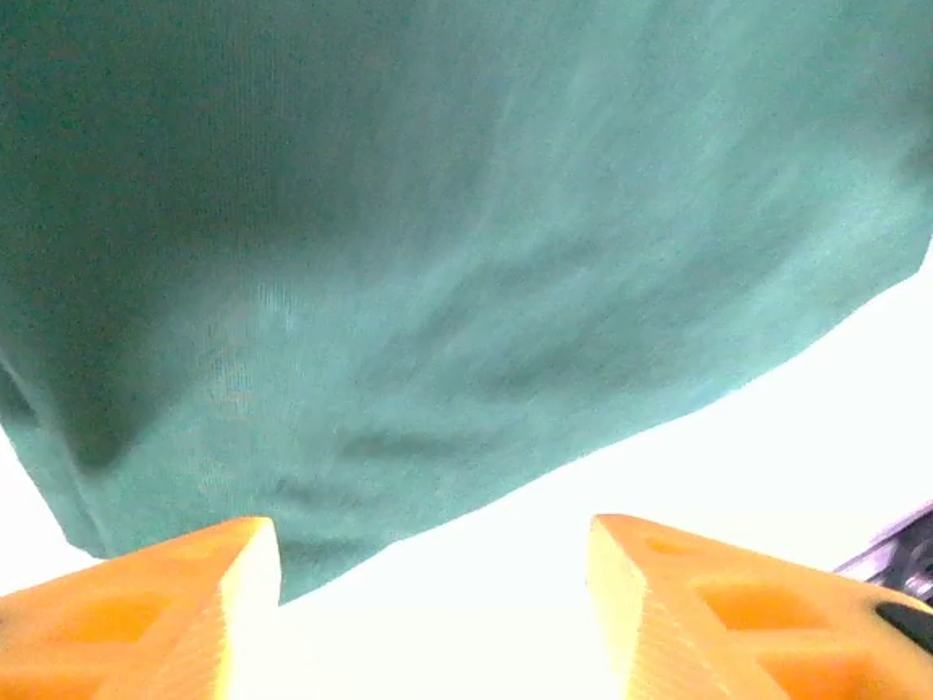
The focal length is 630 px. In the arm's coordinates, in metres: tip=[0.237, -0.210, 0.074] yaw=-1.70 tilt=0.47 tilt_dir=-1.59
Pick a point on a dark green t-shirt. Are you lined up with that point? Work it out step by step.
Dark green t-shirt: at (327, 230)
Where the gripper would land: (315, 381)
Offset right in the picture: about 0.003 m
Offset up in the picture: about 0.036 m
Picture right, in the arm's axes = (cos(yaw), sin(yaw)) = (cos(-1.70), sin(-1.70)) = (-0.129, -0.992)
Picture up, in the arm's axes = (-sin(yaw), cos(yaw)) = (0.992, -0.129)
Move = offset right * picture right + offset up * picture up = 0.003 * (-0.129, -0.992) + 0.036 * (0.992, -0.129) = (0.035, -0.008) m
Target = tip + move = (0.237, -0.210) + (0.035, -0.008) = (0.272, -0.218) m
Distance to move = sqrt(0.035^2 + (-0.008)^2) = 0.036 m
Lined up (within 0.02 m)? 0.036 >= 0.02, so no
